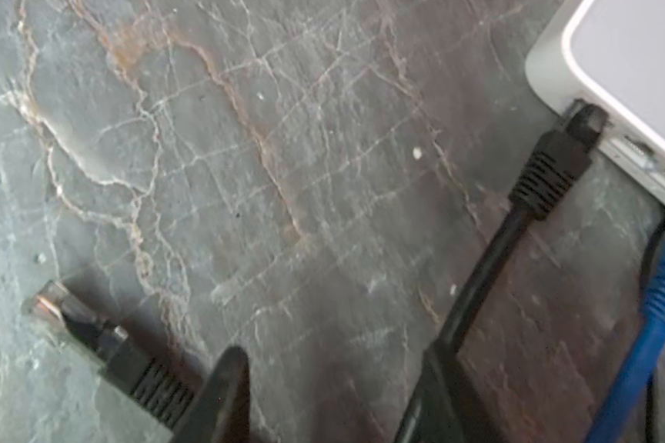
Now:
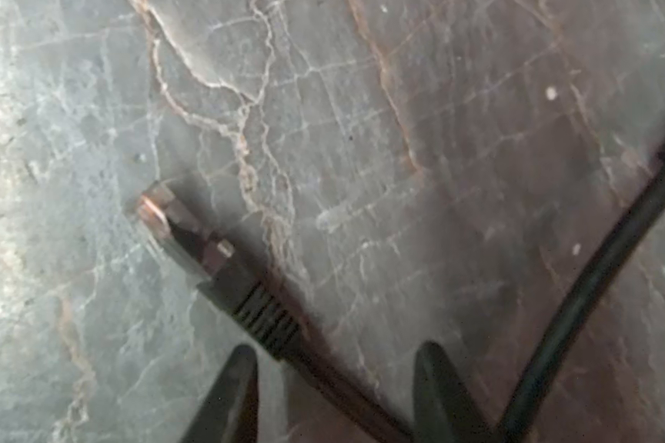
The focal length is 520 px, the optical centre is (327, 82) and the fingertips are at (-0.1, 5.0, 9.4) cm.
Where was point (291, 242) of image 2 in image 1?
[188, 318]
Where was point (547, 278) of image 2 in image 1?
[429, 319]
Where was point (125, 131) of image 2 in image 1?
[23, 235]
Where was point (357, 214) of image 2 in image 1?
[249, 284]
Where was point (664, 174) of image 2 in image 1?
[512, 216]
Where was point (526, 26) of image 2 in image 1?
[389, 97]
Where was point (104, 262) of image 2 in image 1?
[9, 361]
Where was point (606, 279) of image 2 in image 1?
[468, 317]
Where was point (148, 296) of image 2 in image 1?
[52, 388]
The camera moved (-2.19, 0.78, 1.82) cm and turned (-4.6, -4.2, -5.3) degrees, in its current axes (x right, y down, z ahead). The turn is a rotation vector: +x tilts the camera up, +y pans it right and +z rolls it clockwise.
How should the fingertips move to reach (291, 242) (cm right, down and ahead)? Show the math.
In image 1: (188, 318)
Lens distortion: small
Without the rotation = (188, 318) rotated by (4.6, 4.2, 5.3) degrees = (214, 254)
Disparity in x = 214 - 291 = -77 px
Pixels from centre = 214 - 327 = -113 px
Depth = (focal length × move right - pixels from centre × move ahead) / disparity = (520 × (-2.19) - (-113) × 1.82) / (-77) = (-1138.8 - (-205.66)) / (-77) = -933.14 / (-77) = 12.1 cm
Right of the camera ≈ -0.8 cm
Down from the camera ≈ 3.5 cm
Offset = (right, down, depth) - fingertips = (-0.8, 3.5, 12.1) - (-0.1, 5.0, 9.4) = (-0.7, -1.5, 2.7) cm
Between the fingers? no
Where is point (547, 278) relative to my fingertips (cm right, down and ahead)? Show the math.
In image 1: (429, 319)
Lens distortion: small
Without the rotation = (429, 319) rotated by (4.6, 4.2, 5.3) degrees = (445, 283)
Disparity in x = 445 - 547 = -102 px
Pixels from centre = 445 - 327 = 118 px
Depth = (focal length × move right - pixels from centre × move ahead) / disparity = (520 × (-2.19) - 118 × 1.82) / (-102) = (-1138.8 - 214.76) / (-102) = -1353.56 / (-102) = 13.3 cm
Right of the camera ≈ 5.6 cm
Down from the camera ≈ 4.7 cm
Offset = (right, down, depth) - fingertips = (5.6, 4.7, 13.3) - (-0.1, 5.0, 9.4) = (5.7, -0.3, 3.9) cm
Between the fingers? no
